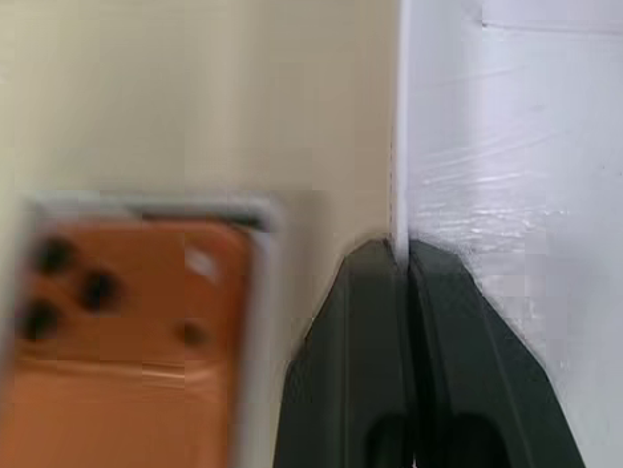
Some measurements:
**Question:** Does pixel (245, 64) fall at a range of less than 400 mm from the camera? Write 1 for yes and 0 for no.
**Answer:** 1

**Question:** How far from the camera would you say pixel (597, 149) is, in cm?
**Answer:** Roughly 11.6 cm from the viewpoint.

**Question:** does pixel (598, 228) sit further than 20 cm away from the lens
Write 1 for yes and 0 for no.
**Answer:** 0

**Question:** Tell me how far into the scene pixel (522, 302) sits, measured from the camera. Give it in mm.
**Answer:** Pixel (522, 302) sits about 107 mm away.

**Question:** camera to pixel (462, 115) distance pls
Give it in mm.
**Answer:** 118 mm, roughly.

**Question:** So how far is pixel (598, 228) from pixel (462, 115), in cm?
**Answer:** Just about 3.9 cm.

